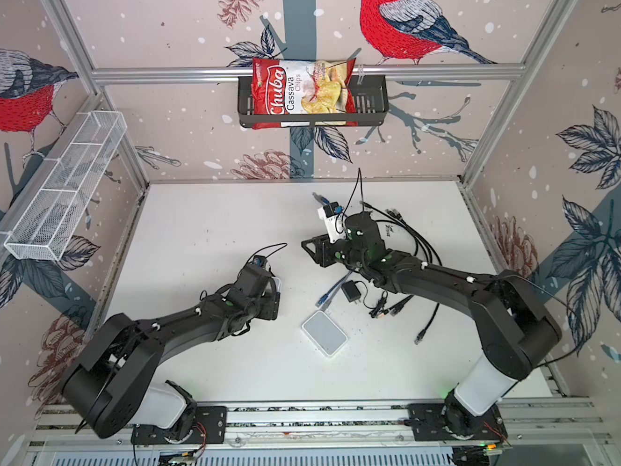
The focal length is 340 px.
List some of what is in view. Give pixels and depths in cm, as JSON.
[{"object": "aluminium base rail", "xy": [578, 422], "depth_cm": 75.8}, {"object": "black cable gold green plug", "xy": [390, 212], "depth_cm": 114.2}, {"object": "red cassava chips bag", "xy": [279, 85], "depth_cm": 90.7}]
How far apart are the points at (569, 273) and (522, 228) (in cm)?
19.9
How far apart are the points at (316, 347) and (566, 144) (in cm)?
78.6
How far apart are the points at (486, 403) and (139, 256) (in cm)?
95.4
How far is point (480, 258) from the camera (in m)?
1.034
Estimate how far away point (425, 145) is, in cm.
119.0
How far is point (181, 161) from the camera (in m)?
1.235
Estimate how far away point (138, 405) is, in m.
0.468
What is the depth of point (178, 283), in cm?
98.3
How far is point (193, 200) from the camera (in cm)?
120.2
